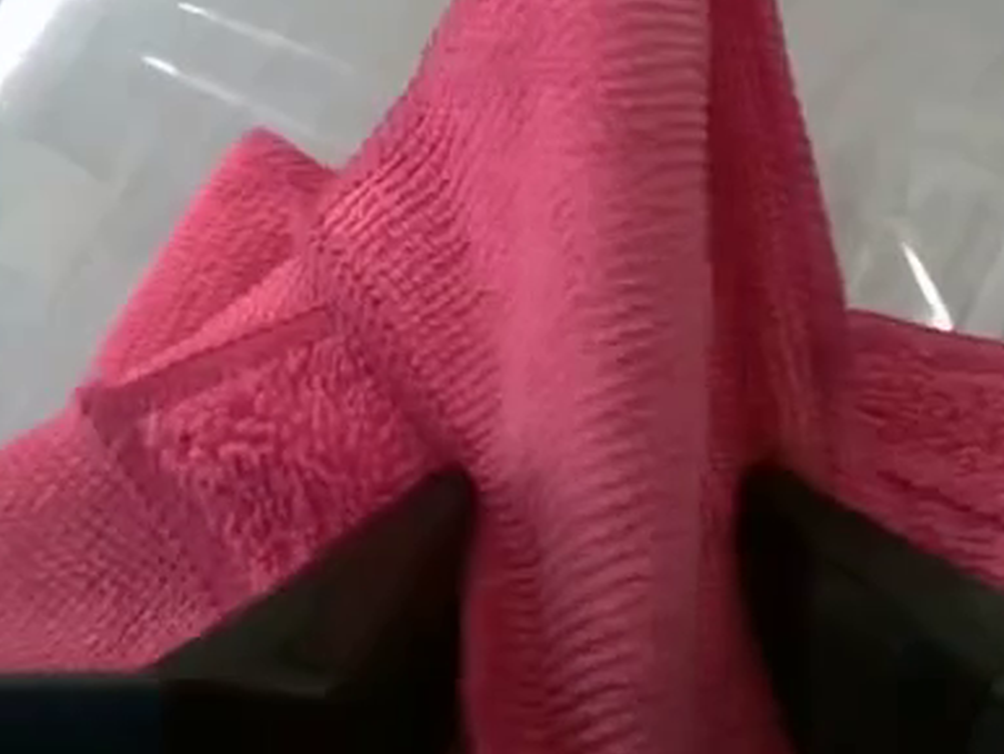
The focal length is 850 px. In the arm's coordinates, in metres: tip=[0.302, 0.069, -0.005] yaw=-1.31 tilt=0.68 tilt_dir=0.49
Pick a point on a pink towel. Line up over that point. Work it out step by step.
Pink towel: at (586, 383)
Where the gripper would land: (617, 510)
Error right in the image ≈ 0.000 m
Error up in the image ≈ 0.008 m
Image right, in the arm's axes = (cos(yaw), sin(yaw)) = (cos(-1.31), sin(-1.31)) = (0.258, -0.966)
Image up, in the arm's axes = (-sin(yaw), cos(yaw)) = (0.966, 0.258)
Move = error right * image right + error up * image up = 0.000 * (0.258, -0.966) + 0.008 * (0.966, 0.258) = (0.008, 0.002) m
Target = tip + move = (0.302, 0.069) + (0.008, 0.002) = (0.310, 0.071) m
Length of the move = sqrt(0.008^2 + 0.002^2) = 0.008 m
Lined up before moving (within 0.02 m)? 0.008 < 0.02, so yes
